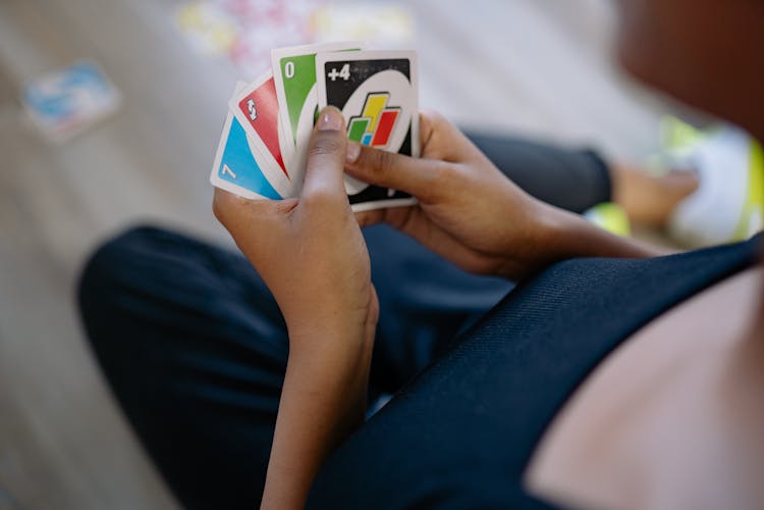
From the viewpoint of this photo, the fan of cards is 445 mm away.
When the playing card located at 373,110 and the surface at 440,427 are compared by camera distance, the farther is the playing card located at 373,110.
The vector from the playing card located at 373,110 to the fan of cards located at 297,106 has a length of 43 mm.
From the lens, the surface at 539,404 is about 351 mm away.
